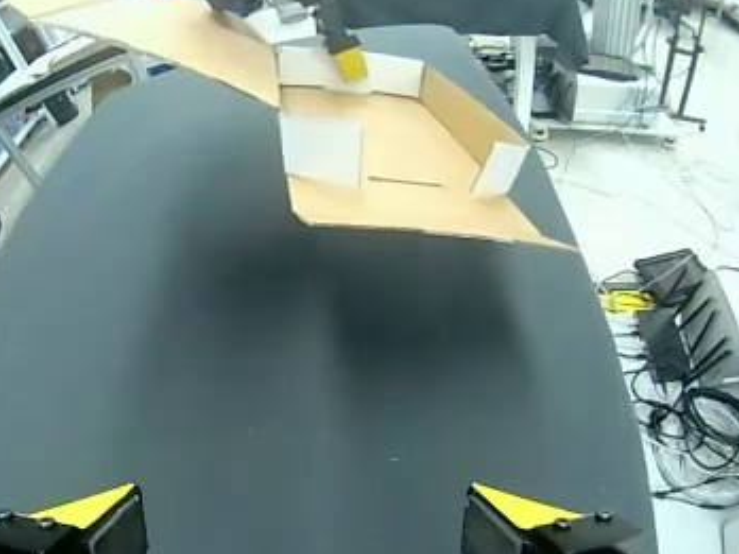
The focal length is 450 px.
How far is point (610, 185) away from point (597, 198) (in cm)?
11.3

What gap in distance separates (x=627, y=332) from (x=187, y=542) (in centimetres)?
113.7

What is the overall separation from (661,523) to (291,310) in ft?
3.122

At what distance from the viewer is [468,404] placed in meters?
0.285

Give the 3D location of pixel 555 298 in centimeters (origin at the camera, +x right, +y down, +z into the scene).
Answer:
(14.6, 1.3, 33.1)

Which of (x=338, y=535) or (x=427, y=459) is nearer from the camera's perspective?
(x=338, y=535)

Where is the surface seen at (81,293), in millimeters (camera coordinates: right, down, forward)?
(-296, 9, 396)

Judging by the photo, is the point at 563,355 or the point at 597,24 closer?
the point at 563,355

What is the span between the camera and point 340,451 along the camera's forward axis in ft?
0.893

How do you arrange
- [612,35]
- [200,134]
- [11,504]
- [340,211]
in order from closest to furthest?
[340,211], [11,504], [200,134], [612,35]

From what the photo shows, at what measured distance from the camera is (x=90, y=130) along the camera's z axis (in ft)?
2.181

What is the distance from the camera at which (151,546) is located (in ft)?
0.770

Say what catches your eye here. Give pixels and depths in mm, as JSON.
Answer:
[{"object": "box", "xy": [400, 143], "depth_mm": 320}]

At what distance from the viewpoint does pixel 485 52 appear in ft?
5.818

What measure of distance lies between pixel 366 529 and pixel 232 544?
8.7cm

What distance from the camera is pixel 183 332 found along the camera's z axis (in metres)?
0.348

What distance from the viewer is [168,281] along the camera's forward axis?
0.388 m

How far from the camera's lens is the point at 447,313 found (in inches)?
13.09
